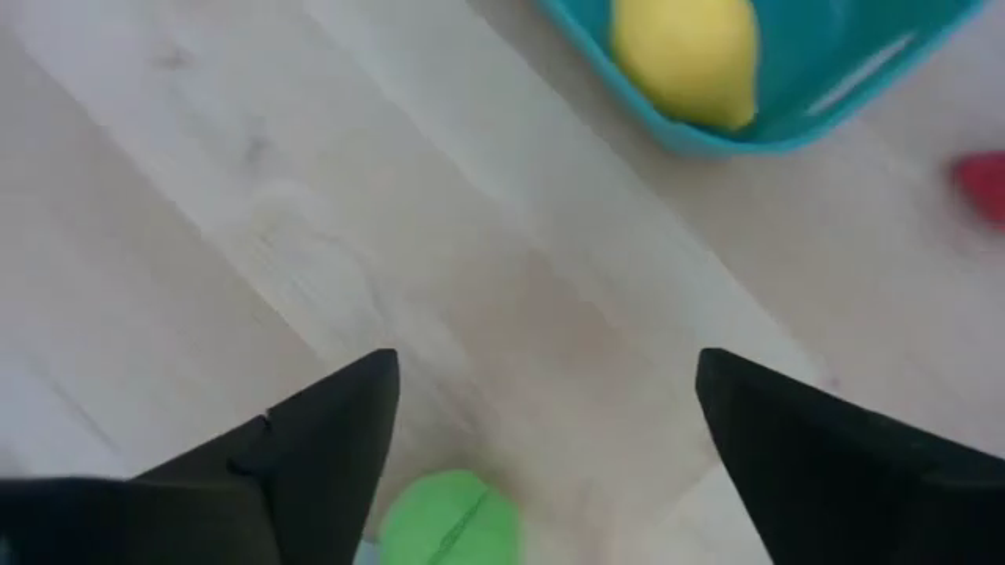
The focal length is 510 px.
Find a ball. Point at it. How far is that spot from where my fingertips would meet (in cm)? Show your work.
Where the fingertips would meet: at (553, 376), depth ≈ 11.0 cm
Ball: at (448, 518), depth ≈ 17.7 cm
Ahead = object depth - fingertip depth = 17.7 - 11.0 = 6.7 cm
Right of the fingertips ≈ -3.0 cm
Down from the fingertips ≈ 6.2 cm
Distance = √(ahead² + right² + down²) = √(6.7² + (-3.0)² + 6.2²) = 9.6 cm
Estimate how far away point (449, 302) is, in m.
0.20
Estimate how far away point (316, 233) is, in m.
0.20
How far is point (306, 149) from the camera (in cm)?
19.8
